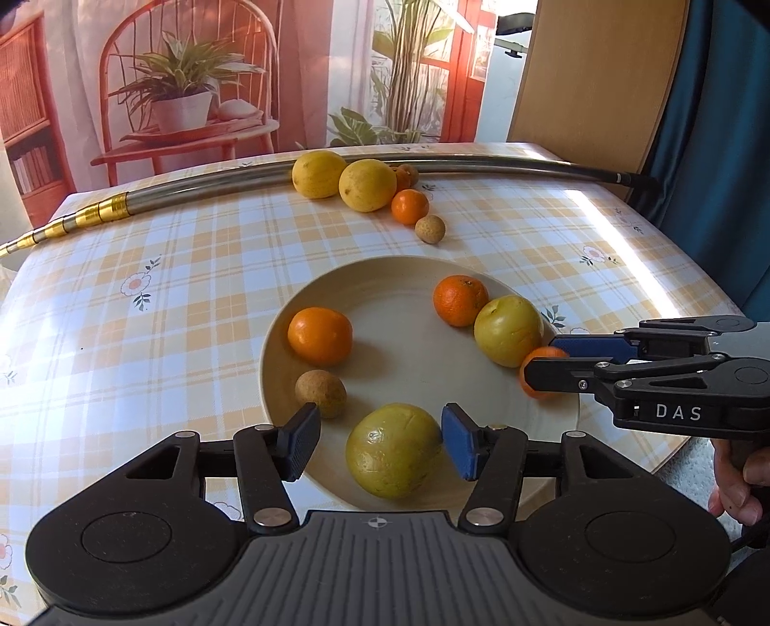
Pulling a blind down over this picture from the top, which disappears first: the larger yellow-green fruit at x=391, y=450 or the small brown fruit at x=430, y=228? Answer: the small brown fruit
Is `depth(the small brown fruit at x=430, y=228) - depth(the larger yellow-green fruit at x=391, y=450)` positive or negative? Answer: positive
